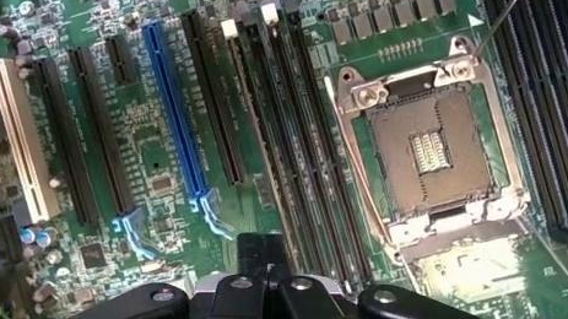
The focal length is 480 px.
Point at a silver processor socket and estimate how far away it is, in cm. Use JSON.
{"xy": [431, 146], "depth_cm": 23.8}
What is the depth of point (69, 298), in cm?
26.0
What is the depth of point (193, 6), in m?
0.25
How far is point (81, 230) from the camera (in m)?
0.26
